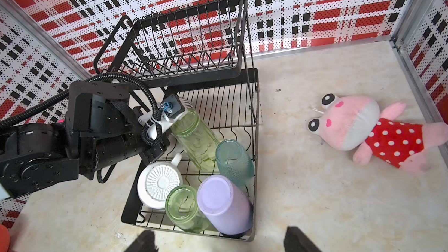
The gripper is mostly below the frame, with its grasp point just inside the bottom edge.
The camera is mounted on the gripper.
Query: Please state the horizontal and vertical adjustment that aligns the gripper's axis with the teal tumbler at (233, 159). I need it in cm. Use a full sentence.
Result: In the end effector's frame, pointing the fingers straight at the teal tumbler at (233, 159) calls for a shift of 2.7 cm right and 9.6 cm down.
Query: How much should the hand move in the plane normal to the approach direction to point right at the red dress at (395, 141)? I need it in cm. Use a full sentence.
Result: The alignment correction needed for the red dress at (395, 141) in the gripper's own frame is 32.4 cm right and 6.4 cm down.
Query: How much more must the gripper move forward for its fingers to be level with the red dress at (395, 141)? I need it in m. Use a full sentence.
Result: The forward distance from the fingertips along the tool axis to the red dress at (395, 141) is 0.241 m.
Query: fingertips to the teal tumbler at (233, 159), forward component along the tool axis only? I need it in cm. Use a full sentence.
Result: Moving straight along its axis, the tool tip reaches the level of the teal tumbler at (233, 159) after 23.1 cm.
